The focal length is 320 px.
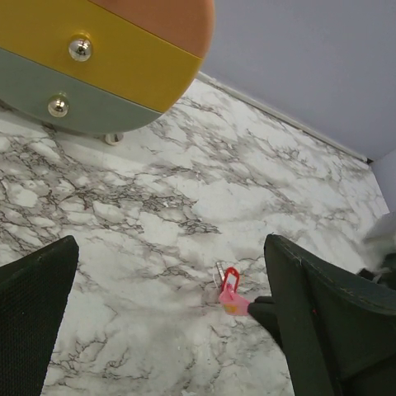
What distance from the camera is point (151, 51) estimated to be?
30.6cm

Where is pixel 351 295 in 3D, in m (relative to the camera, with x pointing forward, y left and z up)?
(0.080, -0.038, -0.024)

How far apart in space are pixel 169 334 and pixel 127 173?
0.207 m

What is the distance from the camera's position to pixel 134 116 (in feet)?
1.230

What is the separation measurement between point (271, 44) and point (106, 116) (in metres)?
0.410

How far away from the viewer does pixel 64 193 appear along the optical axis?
14.24 inches

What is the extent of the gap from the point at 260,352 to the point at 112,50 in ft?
1.260

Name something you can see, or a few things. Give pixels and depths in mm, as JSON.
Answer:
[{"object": "pink strip", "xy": [233, 303], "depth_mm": 397}, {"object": "key", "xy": [231, 278], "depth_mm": 436}]

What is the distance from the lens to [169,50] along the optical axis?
308 millimetres

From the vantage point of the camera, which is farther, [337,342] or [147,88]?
[147,88]

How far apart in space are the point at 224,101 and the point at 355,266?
408mm

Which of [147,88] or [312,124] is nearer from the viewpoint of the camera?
[147,88]

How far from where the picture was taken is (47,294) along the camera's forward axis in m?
0.112

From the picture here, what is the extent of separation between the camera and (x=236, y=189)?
53.6 cm

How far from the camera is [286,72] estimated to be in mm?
688

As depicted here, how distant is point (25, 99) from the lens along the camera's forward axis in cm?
34.0

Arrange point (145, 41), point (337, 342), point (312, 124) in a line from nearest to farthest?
point (337, 342) → point (145, 41) → point (312, 124)

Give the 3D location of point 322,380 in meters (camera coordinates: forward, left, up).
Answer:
(0.091, -0.035, -0.051)
